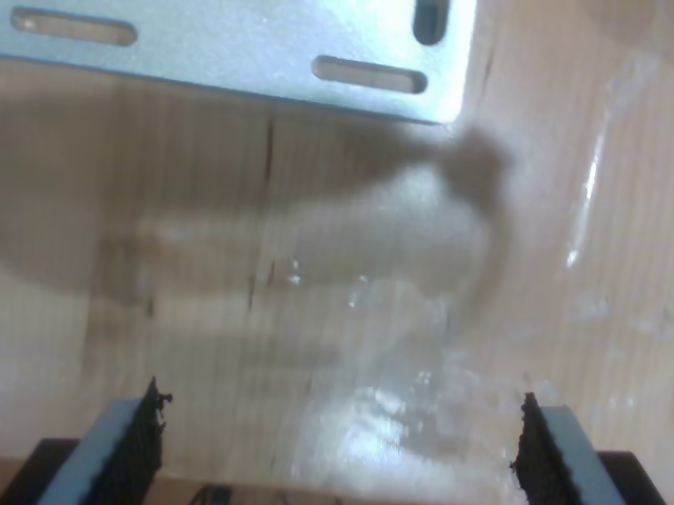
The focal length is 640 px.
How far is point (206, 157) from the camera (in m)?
0.176
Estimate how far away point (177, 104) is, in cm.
17.3
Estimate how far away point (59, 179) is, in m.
0.173
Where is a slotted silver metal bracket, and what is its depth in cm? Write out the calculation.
Pixel: (253, 54)
Opposite edges: (44, 62), (468, 62)
Span in pixels = 468 - 44 = 424 px
Real span ≈ 11.0 cm
Depth = focal length × real span / span in pixels = 640 × 11.0 / 424 = 16.6 cm
